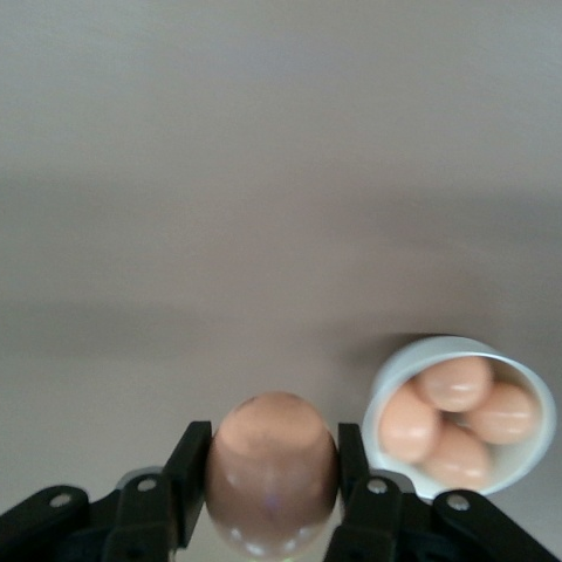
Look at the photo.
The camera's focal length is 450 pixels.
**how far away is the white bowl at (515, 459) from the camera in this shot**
30.7 cm.

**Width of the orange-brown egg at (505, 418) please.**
4.3 cm.

